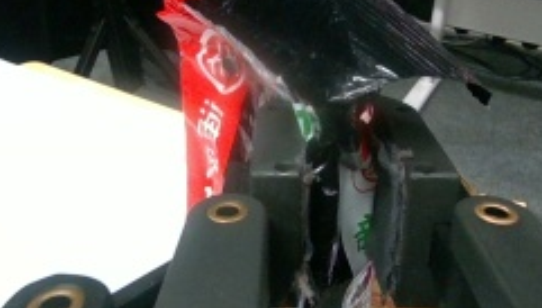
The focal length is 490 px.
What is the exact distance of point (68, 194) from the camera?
1.634 feet

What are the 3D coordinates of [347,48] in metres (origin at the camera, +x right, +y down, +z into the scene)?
(0.014, -0.019, 0.085)

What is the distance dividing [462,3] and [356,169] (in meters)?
1.682

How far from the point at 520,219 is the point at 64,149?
55.4 centimetres

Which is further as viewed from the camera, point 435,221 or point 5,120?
point 5,120

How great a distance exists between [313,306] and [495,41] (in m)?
2.216

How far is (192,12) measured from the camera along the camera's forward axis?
114mm

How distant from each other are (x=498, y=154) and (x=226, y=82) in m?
1.543

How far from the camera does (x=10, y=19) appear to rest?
144.0 centimetres

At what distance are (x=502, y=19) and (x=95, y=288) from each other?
1728mm

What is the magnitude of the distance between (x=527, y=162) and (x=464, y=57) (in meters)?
0.654

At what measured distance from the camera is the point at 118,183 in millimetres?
509

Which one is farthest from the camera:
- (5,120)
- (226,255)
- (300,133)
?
(5,120)

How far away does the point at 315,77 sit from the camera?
0.276 ft

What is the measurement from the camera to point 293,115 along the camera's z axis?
0.305ft

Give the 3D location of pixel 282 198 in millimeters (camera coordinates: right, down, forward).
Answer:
(2, 7, 78)

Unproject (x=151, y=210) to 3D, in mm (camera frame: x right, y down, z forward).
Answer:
(-114, 53, 478)

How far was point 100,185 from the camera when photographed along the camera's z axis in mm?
508

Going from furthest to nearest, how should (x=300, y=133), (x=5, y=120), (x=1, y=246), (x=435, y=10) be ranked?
1. (x=435, y=10)
2. (x=5, y=120)
3. (x=1, y=246)
4. (x=300, y=133)

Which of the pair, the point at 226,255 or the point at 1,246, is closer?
the point at 226,255

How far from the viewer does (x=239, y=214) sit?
0.073 metres

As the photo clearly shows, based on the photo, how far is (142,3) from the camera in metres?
1.664
